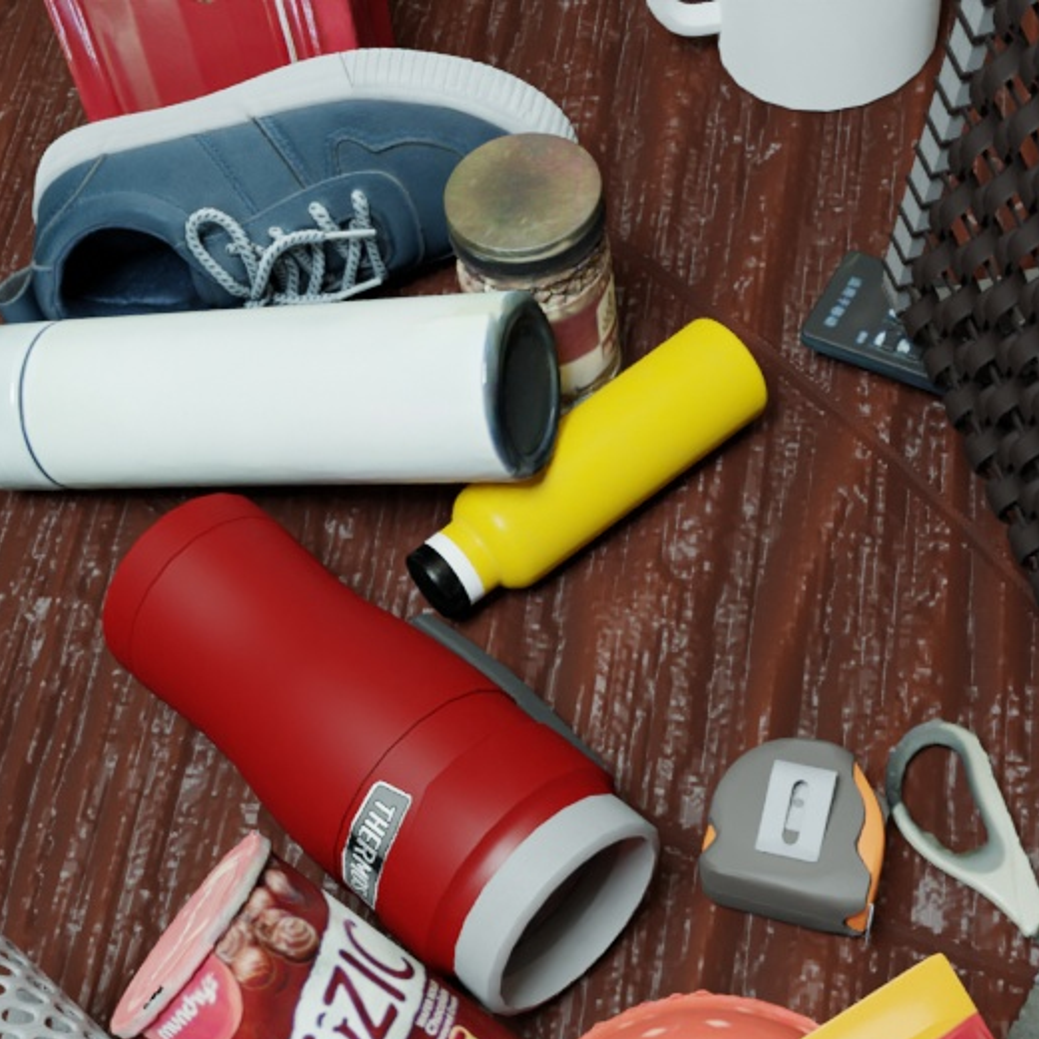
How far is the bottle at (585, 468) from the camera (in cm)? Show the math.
Edge pixels: (422, 593), (749, 348)
Actual span across the line of sight: about 15.0 cm
Span in the image = sqrt((749 - 422)^2 + (593 - 348)^2) = 409 px
Focal length: about 1830 px
Distance from the camera = focal length * actual span / span in the image = 1830 * 15.0 / 409 = 67.1 cm
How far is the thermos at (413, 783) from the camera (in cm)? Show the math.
Edge pixels: (160, 516), (603, 955)
Actual span across the line of sight: about 21.1 cm
Span in the image = sqrt((603 - 160)^2 + (955 - 516)^2) = 624 px
Distance from the camera = focal length * actual span / span in the image = 1830 * 21.1 / 624 = 61.9 cm
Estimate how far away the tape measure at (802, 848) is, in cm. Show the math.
Edge pixels: (804, 738), (805, 928)
Actual span across the line of sight: about 6.2 cm
Span in the image = sqrt((805 - 804)^2 + (928 - 738)^2) = 190 px
Distance from the camera = focal length * actual span / span in the image = 1830 * 6.2 / 190 = 59.7 cm
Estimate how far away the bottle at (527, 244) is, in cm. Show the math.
Edge pixels: (534, 133), (568, 404)
Actual span across the line of sight: about 10.1 cm
Span in the image = sqrt((568 - 534)^2 + (404 - 133)^2) = 273 px
Distance from the camera = focal length * actual span / span in the image = 1830 * 10.1 / 273 = 67.7 cm
